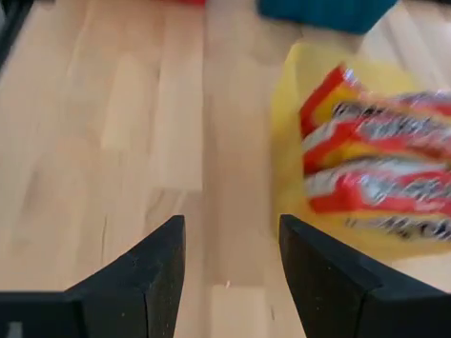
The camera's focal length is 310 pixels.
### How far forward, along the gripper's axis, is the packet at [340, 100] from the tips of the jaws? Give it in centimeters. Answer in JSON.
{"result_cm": 11.5}

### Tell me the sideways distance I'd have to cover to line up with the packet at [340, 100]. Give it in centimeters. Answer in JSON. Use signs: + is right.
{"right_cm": 7.9}

